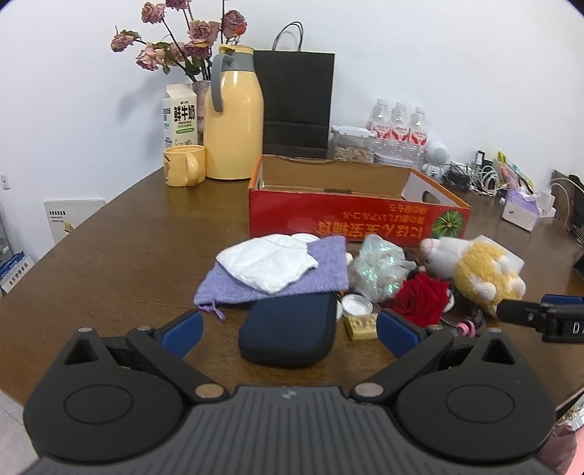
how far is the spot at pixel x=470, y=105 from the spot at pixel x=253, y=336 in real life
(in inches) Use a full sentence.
The spot at pixel x=470, y=105 lies at a distance from the spot at pixel x=253, y=336 of about 38.1 inches.
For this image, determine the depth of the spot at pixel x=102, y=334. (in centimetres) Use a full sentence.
The z-distance from the camera to the spot at pixel x=102, y=334 is 19.5 centimetres.
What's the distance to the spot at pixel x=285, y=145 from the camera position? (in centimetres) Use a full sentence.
The camera sees the spot at pixel x=285, y=145 at a depth of 68.7 centimetres.
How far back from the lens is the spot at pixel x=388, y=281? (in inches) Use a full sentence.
From the viewpoint of this photo, the spot at pixel x=388, y=281 is 9.2 inches away.
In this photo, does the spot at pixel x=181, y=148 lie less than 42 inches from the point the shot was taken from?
Yep
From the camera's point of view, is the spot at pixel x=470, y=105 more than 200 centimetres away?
Nope
